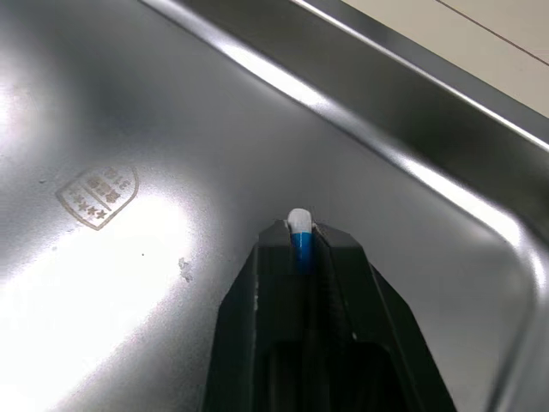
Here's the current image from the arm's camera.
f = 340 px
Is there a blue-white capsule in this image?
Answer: Yes
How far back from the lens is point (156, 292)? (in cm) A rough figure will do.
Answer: About 10 cm
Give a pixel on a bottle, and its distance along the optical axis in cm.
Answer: Not in the image
